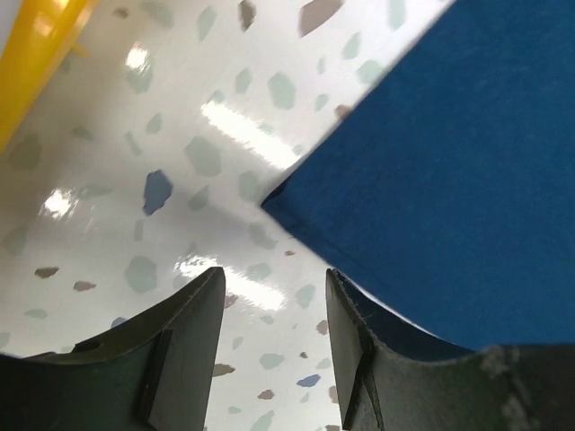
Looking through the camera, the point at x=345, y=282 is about 0.123 m away.
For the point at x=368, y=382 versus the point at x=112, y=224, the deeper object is the point at x=112, y=224.
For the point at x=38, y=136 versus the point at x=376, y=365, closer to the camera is the point at x=376, y=365.
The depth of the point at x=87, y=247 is 0.160 m.
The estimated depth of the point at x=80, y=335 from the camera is 0.168 m.
